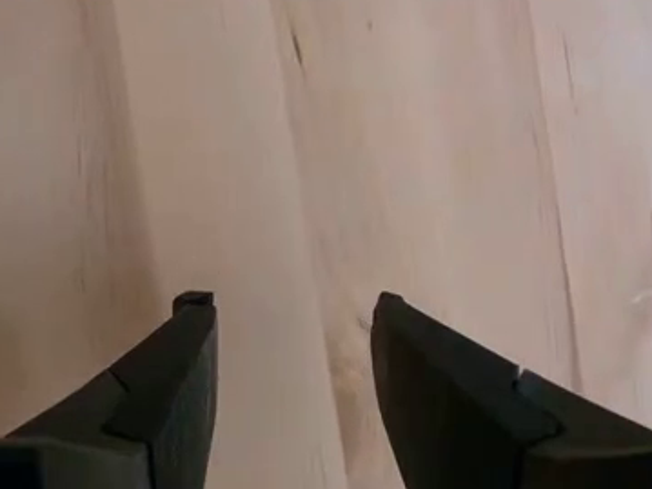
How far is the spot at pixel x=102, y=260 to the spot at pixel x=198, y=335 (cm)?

4.7 cm

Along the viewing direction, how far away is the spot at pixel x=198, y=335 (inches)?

3.4 in

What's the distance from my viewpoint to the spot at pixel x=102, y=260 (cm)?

12.1 cm

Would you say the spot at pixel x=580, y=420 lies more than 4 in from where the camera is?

no

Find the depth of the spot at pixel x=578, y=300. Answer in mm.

202 mm

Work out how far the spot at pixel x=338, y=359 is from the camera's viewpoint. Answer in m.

0.153 m

